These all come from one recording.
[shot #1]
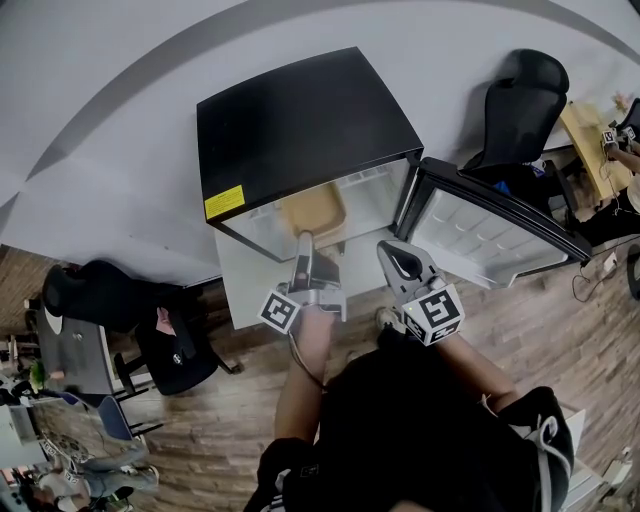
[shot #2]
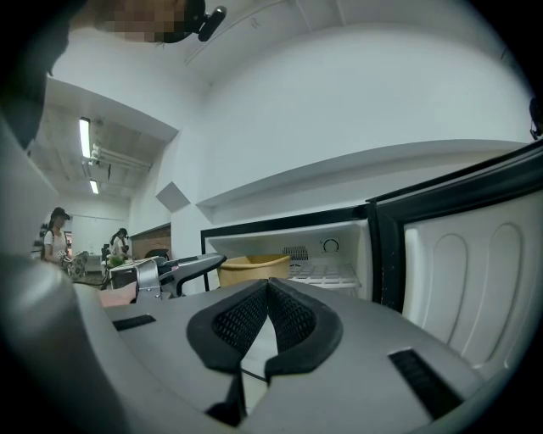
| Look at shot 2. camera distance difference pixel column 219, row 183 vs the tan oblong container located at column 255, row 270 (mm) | 546 |
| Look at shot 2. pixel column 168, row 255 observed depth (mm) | 898 |
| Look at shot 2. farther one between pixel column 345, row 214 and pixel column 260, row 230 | pixel column 260, row 230 |
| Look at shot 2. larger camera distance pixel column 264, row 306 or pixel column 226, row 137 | pixel column 226, row 137 |
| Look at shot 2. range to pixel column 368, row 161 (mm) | 468 |
